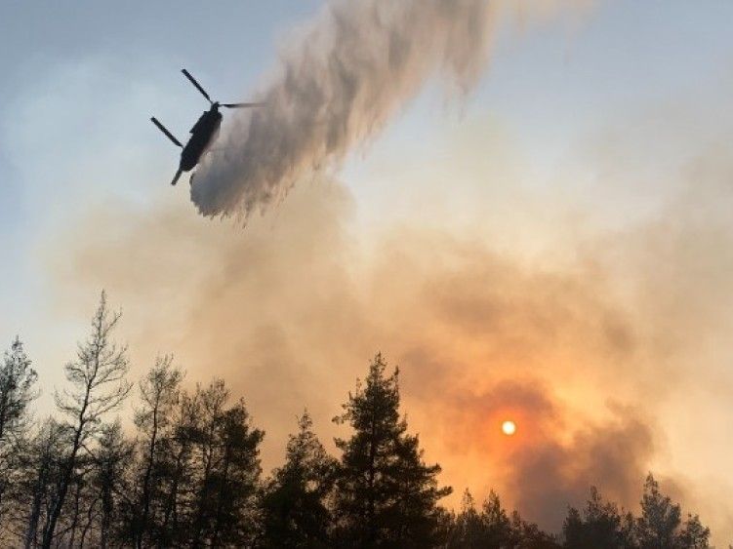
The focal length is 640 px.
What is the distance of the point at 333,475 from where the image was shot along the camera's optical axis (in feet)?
112

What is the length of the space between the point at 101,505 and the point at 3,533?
21383 millimetres

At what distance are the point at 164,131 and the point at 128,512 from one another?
84.9 feet

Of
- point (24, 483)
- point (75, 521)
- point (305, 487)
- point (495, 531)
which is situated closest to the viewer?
point (24, 483)

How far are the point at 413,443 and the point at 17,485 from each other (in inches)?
794

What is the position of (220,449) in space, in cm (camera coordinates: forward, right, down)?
(3603, -810, 973)

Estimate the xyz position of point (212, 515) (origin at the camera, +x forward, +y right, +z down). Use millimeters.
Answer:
(33613, -7954, 12517)

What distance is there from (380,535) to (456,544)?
27807 mm

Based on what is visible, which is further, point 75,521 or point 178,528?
point 75,521

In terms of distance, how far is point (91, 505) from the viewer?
135ft

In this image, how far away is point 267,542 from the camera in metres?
34.7

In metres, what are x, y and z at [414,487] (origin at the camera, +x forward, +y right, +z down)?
(34.03, 2.59, 11.42)

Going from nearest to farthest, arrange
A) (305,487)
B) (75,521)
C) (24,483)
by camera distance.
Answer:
(24,483) → (305,487) → (75,521)

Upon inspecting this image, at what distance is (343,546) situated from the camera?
108ft

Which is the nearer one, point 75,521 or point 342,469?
point 342,469

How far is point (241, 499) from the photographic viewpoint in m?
35.6

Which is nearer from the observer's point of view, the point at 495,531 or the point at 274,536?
the point at 274,536

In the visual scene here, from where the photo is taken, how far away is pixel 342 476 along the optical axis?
1341 inches

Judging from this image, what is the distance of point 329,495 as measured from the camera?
34.5m

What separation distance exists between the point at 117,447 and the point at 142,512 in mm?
6917

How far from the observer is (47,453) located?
3265cm

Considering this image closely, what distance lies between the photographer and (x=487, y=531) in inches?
2358

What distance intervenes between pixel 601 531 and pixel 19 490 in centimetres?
5849
